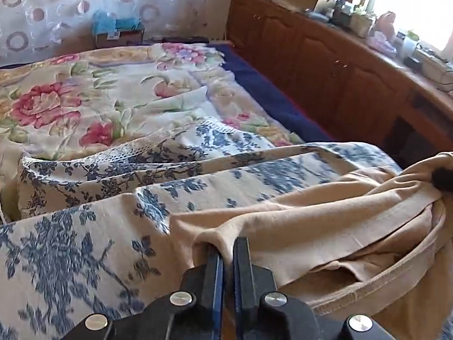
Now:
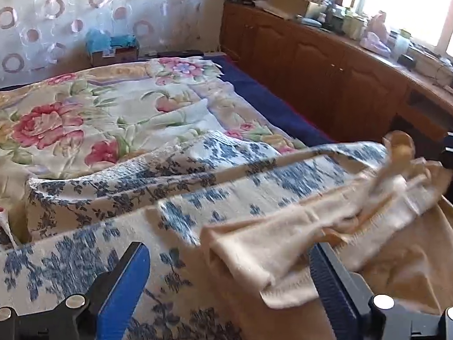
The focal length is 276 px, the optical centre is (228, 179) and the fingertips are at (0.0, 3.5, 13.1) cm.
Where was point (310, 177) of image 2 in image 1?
[293, 173]
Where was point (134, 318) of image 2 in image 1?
[100, 302]
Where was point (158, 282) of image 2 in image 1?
[127, 268]
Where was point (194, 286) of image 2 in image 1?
[161, 275]
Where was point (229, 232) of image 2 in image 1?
[197, 223]
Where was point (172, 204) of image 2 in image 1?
[148, 192]
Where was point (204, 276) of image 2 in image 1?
[172, 266]
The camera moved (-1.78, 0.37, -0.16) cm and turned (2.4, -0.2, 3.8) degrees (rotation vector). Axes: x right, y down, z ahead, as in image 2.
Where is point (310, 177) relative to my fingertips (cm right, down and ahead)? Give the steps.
Same point in image 1: (293, 173)
Lens distortion: too large to triangulate
Depth by eye ≈ 28.4 cm
Right of the camera ≈ 8.7 cm
Down from the camera ≈ -0.2 cm
Offset = (right, down, depth) - fingertips = (8.7, -0.2, 28.4) - (0.0, 3.5, 13.1) = (8.7, -3.7, 15.3) cm
Would the fingertips close on that exact spot? no
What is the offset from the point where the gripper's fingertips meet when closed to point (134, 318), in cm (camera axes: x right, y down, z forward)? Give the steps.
Same point in image 1: (100, 302)
Lens distortion: too large to triangulate
Depth by eye ≈ 15.4 cm
Right of the camera ≈ -6.1 cm
Down from the camera ≈ 9.0 cm
Offset = (right, down, depth) - fingertips = (-6.1, 9.0, 15.4) - (0.0, 3.5, 13.1) = (-6.1, 5.5, 2.3) cm
Would the fingertips close on that exact spot? no
